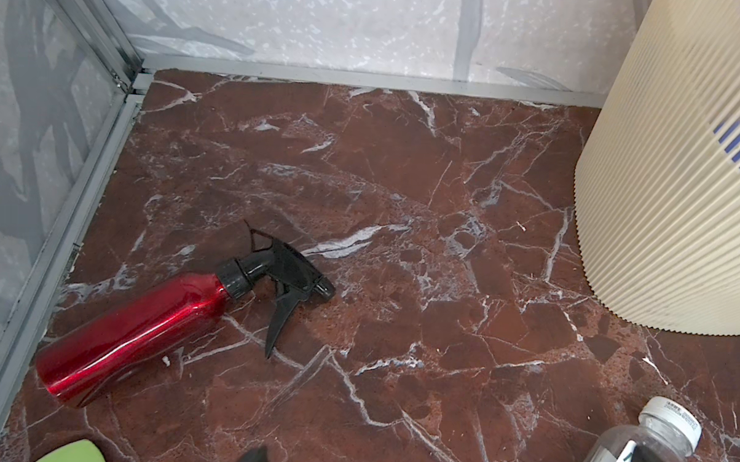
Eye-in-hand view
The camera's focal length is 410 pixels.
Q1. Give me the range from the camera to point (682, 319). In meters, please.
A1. Looks like 0.302 metres.

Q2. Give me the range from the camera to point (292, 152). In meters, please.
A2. Looks like 0.445 metres.

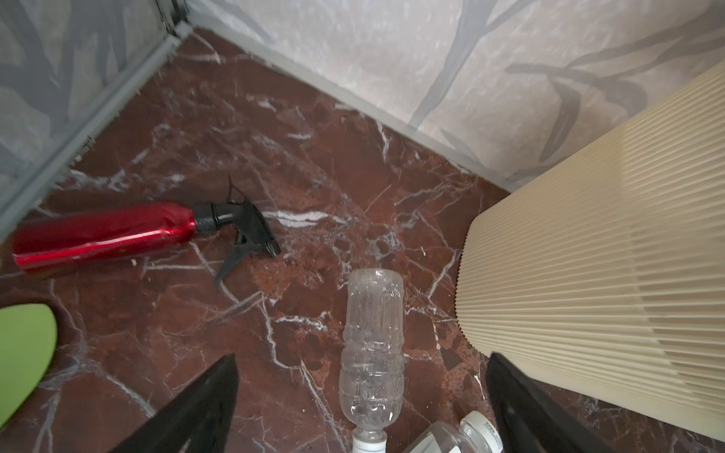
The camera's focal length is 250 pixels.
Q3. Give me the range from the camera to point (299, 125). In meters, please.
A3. Looks like 0.348 metres.

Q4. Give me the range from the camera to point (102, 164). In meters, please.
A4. Looks like 0.265 metres.

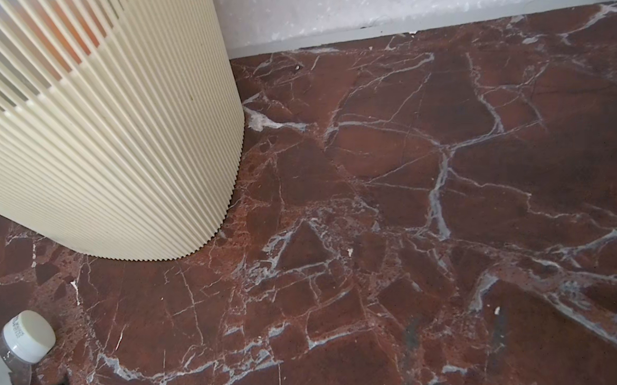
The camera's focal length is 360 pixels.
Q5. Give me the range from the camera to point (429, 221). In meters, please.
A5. Looks like 0.306 metres.

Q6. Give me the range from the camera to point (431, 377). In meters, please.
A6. Looks like 0.254 metres.

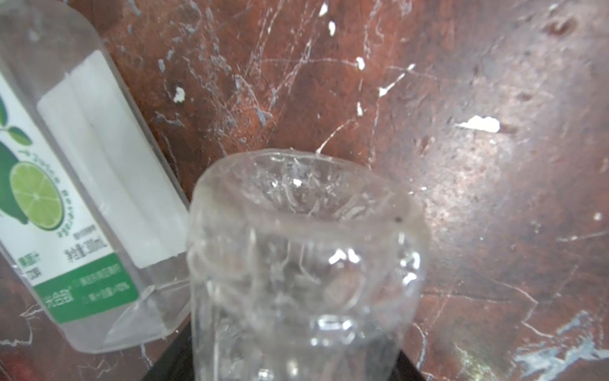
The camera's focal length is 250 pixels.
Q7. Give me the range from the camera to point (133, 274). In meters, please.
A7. Looks like 0.081 metres.

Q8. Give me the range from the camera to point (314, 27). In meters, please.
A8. Looks like 0.086 metres.

